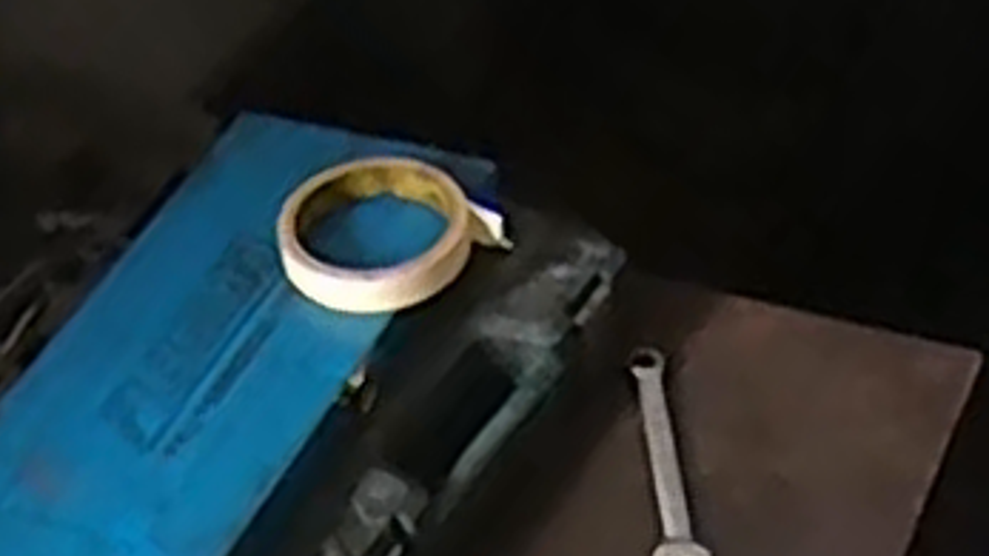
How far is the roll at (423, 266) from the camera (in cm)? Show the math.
Edge pixels: (276, 240), (511, 240)
Actual size ~ 11.3 cm
Size in pixels = 511 - 276 = 235 px
Focal length ~ 1690 px
Distance = focal length * actual size / size in pixels = 1690 * 11.3 / 235 = 81.3 cm
